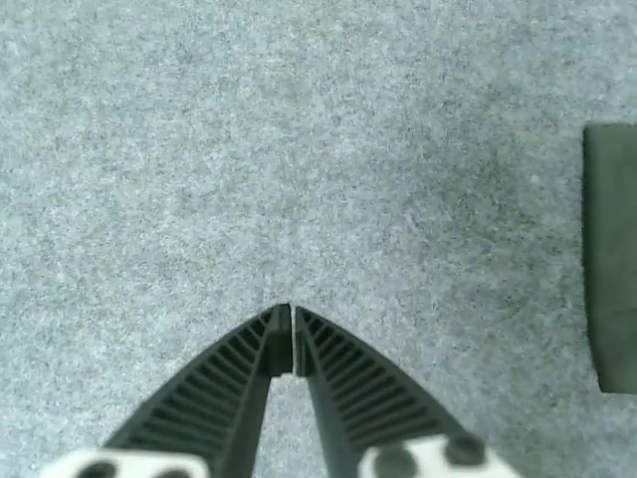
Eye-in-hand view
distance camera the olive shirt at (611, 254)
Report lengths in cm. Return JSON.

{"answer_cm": 27.7}

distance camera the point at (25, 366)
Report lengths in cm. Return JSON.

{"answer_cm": 30.1}

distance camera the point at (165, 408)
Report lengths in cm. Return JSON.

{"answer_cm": 8.8}

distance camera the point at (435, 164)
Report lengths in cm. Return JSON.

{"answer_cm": 29.0}

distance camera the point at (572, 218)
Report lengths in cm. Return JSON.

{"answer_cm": 28.0}

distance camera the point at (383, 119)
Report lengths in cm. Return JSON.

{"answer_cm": 29.4}

